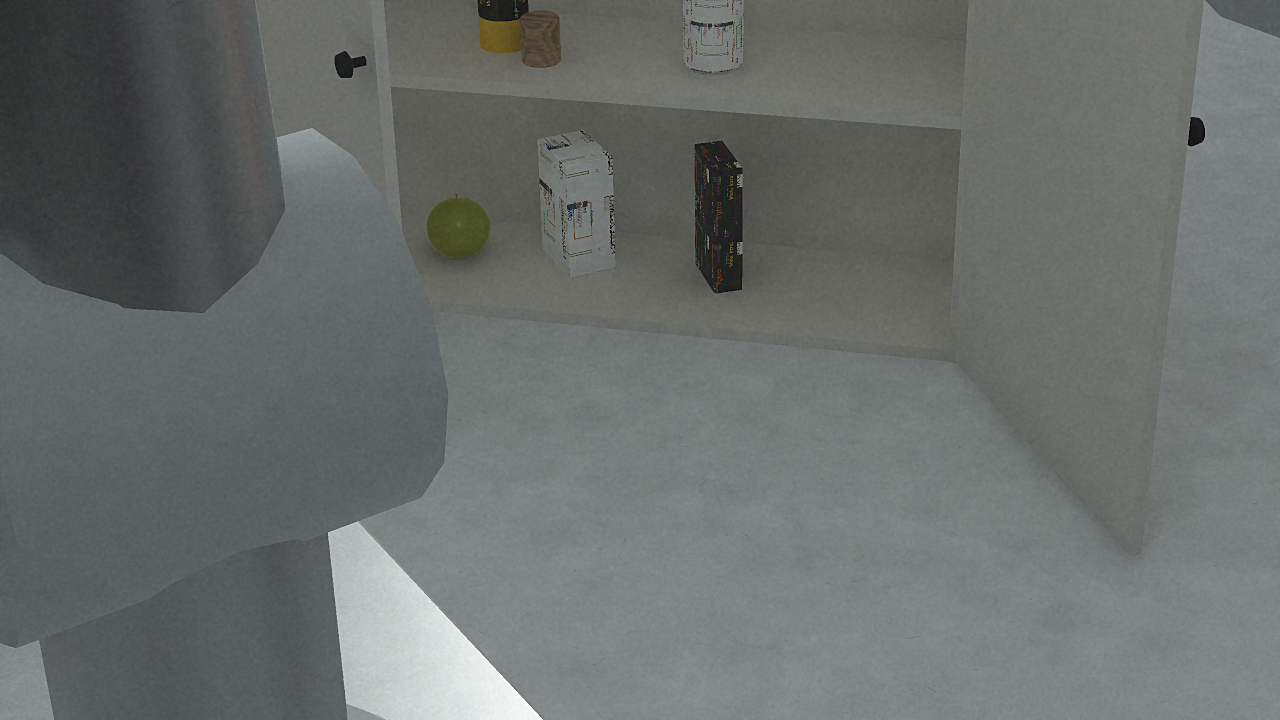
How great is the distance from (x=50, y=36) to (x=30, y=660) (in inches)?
12.29

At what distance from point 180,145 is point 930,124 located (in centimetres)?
205.1

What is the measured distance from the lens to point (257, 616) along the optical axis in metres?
0.502

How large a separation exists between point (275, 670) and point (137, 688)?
0.104 ft

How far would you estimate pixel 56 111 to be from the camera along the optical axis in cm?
43.9

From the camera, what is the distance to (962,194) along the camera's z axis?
2477mm

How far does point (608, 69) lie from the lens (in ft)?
8.439

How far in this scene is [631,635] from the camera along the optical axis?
6.993 ft

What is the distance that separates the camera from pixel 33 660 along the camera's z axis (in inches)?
27.19

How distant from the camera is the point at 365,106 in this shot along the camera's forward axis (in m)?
2.267

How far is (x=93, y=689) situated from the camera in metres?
0.508

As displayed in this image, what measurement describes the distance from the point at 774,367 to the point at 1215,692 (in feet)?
2.381

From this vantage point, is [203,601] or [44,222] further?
[203,601]

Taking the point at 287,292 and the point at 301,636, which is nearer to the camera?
the point at 287,292

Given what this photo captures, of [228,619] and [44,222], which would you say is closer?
[44,222]

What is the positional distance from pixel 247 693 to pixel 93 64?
0.511 feet

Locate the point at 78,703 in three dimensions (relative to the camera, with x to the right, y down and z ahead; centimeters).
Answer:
(-13.1, 8.0, 51.4)

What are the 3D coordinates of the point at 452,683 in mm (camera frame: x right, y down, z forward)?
(-58, 100, 676)

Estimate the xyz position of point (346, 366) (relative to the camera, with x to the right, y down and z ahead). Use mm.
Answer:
(-64, 1, 478)

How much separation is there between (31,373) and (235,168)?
0.060 metres

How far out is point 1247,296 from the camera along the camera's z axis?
271.2 cm
